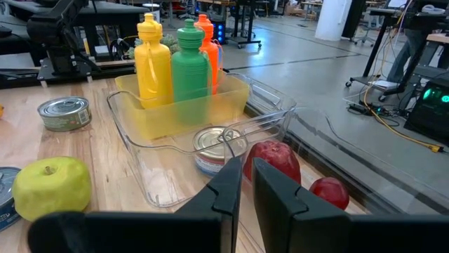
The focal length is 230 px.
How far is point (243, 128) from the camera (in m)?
0.30
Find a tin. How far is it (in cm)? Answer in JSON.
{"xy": [209, 159], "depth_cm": 32.8}
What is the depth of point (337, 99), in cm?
286.2
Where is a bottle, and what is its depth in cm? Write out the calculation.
Location: (209, 44)
Edges: (201, 14), (217, 85)
Apparent span = √((217 - 201)² + (85 - 14)²) = 73 px
Physical span ≈ 15.8 cm
Distance from the camera = focal length × physical span / apparent span = 230 × 15.8 / 73 = 49.8 cm
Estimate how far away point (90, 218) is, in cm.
3.5
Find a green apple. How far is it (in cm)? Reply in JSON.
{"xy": [52, 190], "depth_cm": 24.1}
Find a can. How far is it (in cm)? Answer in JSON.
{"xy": [64, 112], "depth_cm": 42.8}
